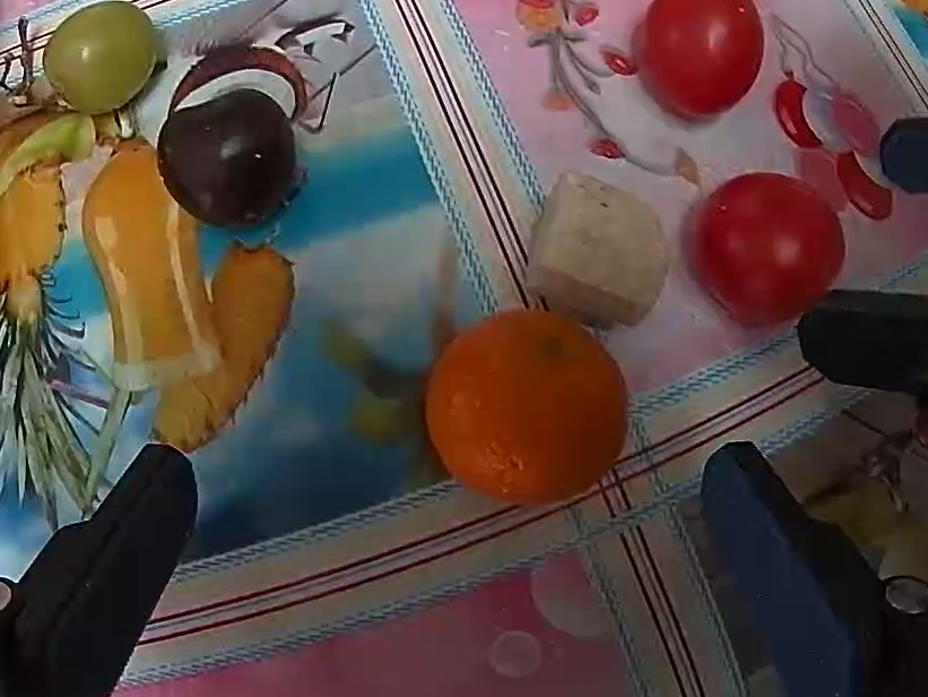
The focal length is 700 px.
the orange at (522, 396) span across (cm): 3.4
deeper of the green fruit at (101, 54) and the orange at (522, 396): green fruit
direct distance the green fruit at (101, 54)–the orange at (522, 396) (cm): 11.6
